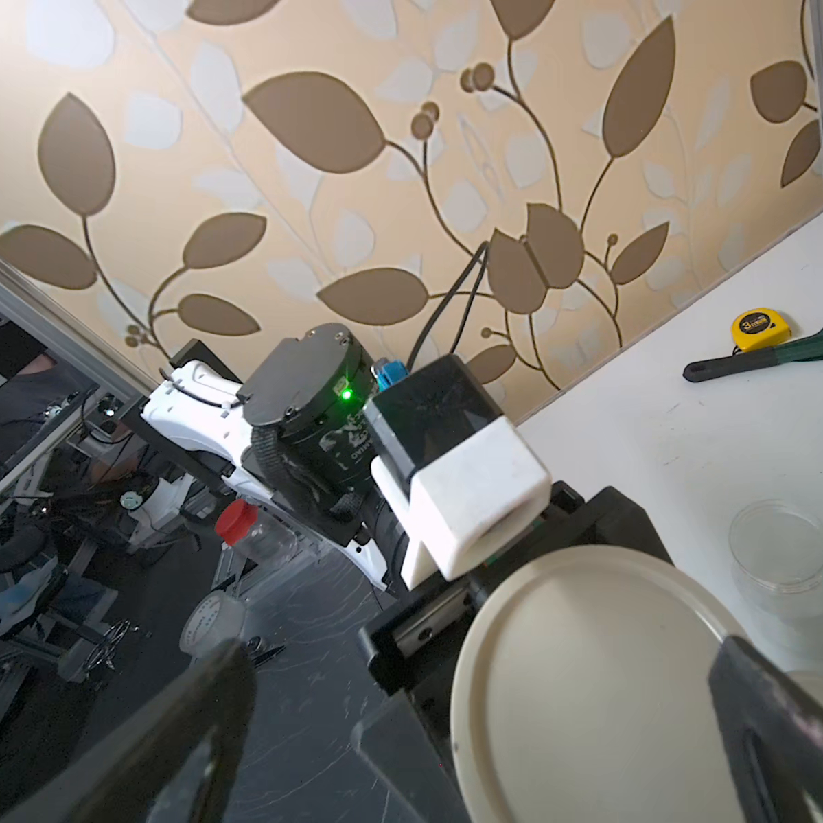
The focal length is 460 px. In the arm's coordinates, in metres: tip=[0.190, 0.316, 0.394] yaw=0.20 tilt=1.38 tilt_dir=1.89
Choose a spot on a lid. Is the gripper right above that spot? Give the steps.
Lid: pixel (586, 735)
Where the gripper would land: (549, 720)
Gap right in the image ≈ 0.008 m
Gap up in the image ≈ -0.003 m
Image right, in the arm's axes = (cos(yaw), sin(yaw)) = (cos(0.20), sin(0.20)) = (0.980, 0.199)
Image up, in the arm's axes = (-sin(yaw), cos(yaw)) = (-0.199, 0.980)
Move = gap right × image right + gap up × image up = 0.008 × (0.980, 0.199) + (-0.003) × (-0.199, 0.980) = (0.008, -0.001) m
Target = tip + move = (0.190, 0.316) + (0.008, -0.001) = (0.198, 0.315) m
Length of the move = √(0.008² + (-0.001)²) = 0.008 m
Lined up (within 0.02 m)? 0.008 < 0.02, so yes
